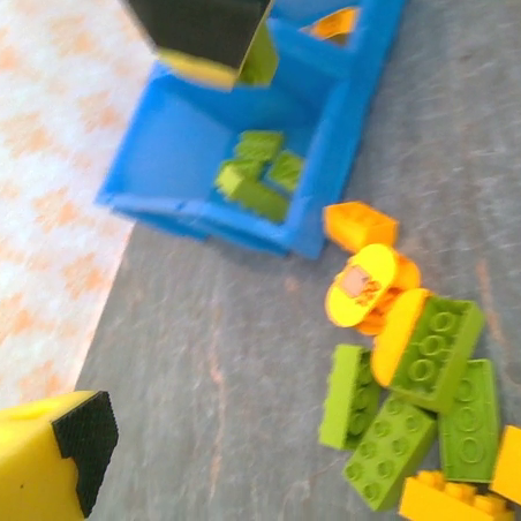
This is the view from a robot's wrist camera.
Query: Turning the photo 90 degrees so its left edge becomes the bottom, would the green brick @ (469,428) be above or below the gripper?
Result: above
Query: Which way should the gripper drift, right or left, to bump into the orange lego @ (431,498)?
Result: right
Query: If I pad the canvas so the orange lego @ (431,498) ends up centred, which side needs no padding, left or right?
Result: left
